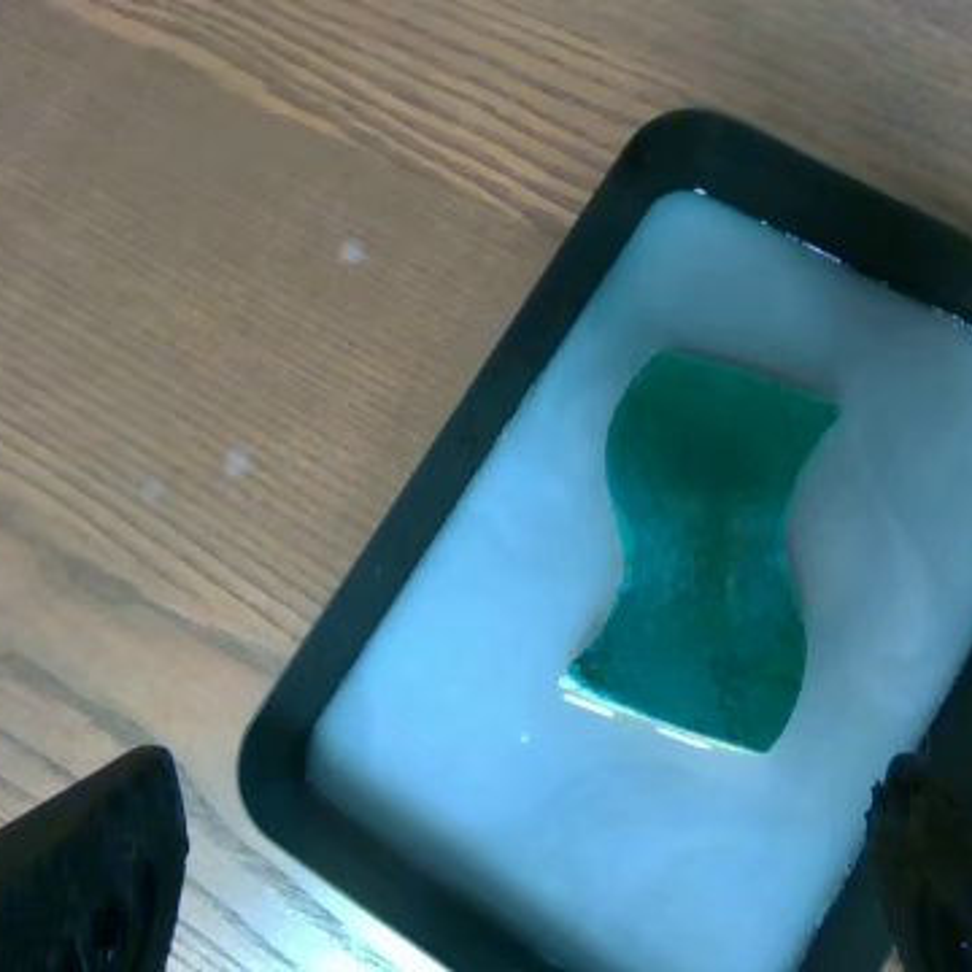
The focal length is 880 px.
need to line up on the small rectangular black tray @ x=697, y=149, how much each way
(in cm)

Right: 5.7 centimetres, up: 4.4 centimetres.

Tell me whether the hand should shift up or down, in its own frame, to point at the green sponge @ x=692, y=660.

Down.

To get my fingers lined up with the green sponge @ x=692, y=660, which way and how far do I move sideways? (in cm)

Right: 4.9 centimetres.

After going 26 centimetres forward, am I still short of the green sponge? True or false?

False.

